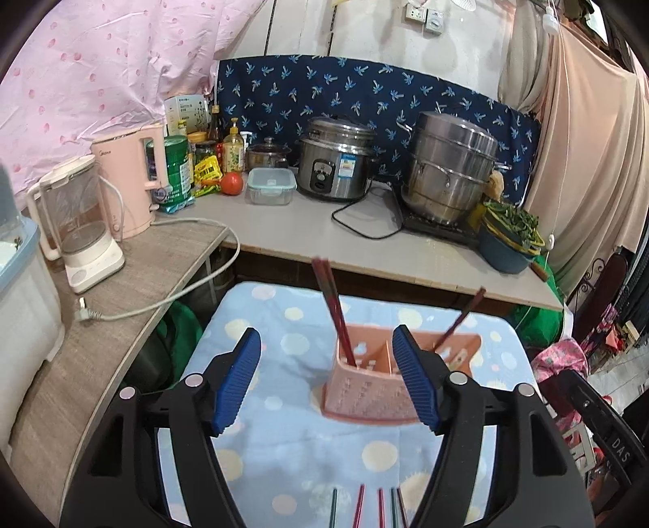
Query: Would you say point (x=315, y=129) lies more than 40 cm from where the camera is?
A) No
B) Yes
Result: B
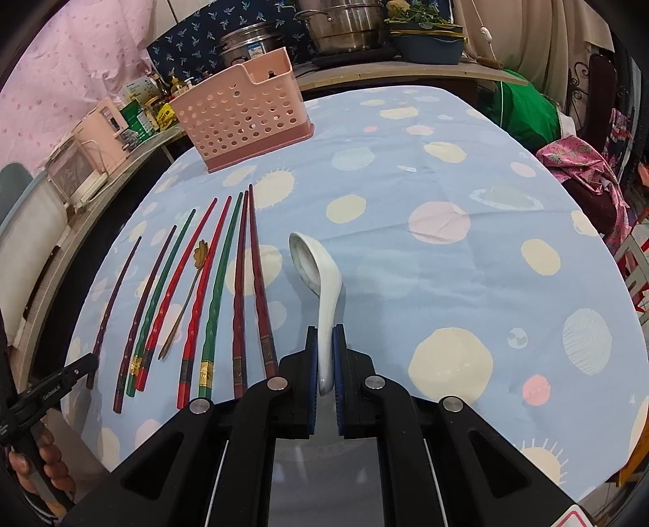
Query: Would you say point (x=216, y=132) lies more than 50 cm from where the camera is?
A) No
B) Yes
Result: A
